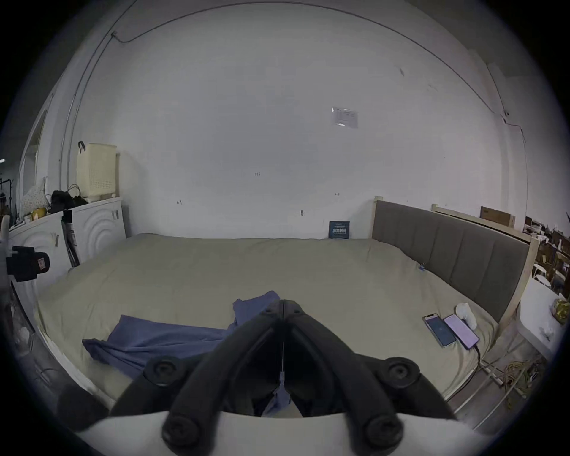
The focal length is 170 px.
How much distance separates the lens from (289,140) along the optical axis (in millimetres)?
1117

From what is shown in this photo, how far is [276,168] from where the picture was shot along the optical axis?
115.9 cm

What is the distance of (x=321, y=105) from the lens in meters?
1.060

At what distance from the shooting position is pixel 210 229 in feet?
4.024

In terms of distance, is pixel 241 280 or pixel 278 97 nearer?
pixel 241 280

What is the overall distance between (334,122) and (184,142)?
1.173 meters

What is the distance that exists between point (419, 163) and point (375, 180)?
592 millimetres

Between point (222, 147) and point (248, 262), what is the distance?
2.822 ft

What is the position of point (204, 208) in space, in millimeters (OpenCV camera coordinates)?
(-617, -151, 1188)

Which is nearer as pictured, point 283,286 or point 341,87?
point 283,286

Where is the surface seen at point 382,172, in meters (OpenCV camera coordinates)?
(0.815, -0.465, 1.208)

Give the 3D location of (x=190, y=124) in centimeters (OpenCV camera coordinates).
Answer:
(-73.9, -80.9, 102.3)

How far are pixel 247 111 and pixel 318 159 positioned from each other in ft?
2.135

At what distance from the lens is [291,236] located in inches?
50.50

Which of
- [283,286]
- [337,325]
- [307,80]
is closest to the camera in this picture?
[337,325]

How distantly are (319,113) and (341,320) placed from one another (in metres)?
1.316

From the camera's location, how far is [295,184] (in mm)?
1196

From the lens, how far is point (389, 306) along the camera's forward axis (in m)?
0.461

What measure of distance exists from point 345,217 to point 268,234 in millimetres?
614

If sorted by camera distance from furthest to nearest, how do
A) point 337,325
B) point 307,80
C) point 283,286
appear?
1. point 307,80
2. point 283,286
3. point 337,325

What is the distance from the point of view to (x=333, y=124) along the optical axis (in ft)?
3.615

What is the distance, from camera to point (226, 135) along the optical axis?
1074 mm

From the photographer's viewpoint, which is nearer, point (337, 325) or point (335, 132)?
point (337, 325)
